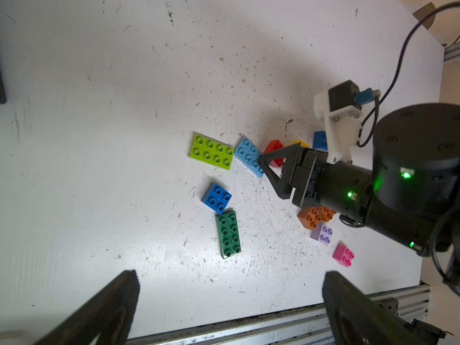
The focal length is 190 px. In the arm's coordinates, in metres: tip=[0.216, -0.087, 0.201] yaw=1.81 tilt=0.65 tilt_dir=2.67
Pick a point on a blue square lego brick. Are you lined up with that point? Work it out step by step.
Blue square lego brick: at (215, 198)
Spot straight below the gripper: (168, 213)
Offset right in the image ≈ 0.062 m
Offset up in the image ≈ 0.018 m
Image right, in the arm's axes = (cos(yaw), sin(yaw)) = (cos(1.81), sin(1.81)) = (-0.237, 0.972)
Image up, in the arm's axes = (-sin(yaw), cos(yaw)) = (-0.972, -0.237)
Move = offset right × image right + offset up × image up = 0.062 × (-0.237, 0.972) + 0.018 × (-0.972, -0.237) = (-0.032, 0.056) m
Target = tip + move = (0.216, -0.087) + (-0.032, 0.056) = (0.184, -0.031) m
Distance to move = √((-0.032)² + 0.056²) = 0.064 m
Lined up (within 0.02 m)? 0.064 ≥ 0.02, so no
